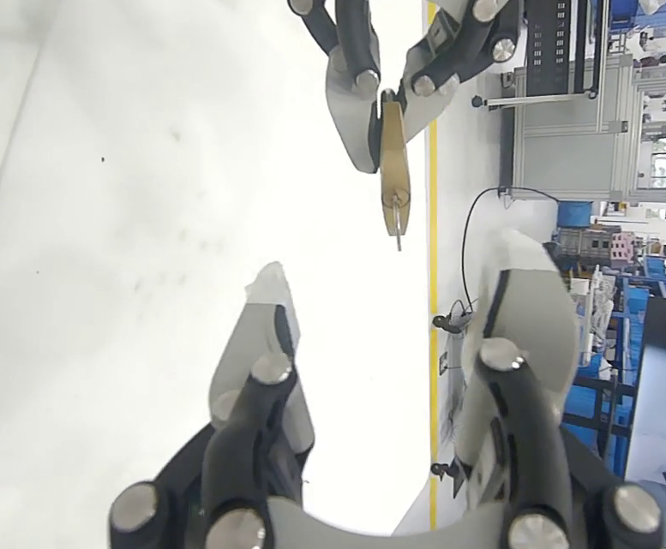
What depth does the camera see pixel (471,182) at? roughly 104.8 in
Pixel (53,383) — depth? roughly 8.8 in
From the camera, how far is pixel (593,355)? roughly 108.5 in
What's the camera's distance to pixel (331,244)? roughly 15.4 in
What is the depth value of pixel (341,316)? roughly 16.5 in
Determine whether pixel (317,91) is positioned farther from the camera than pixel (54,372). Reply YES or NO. YES
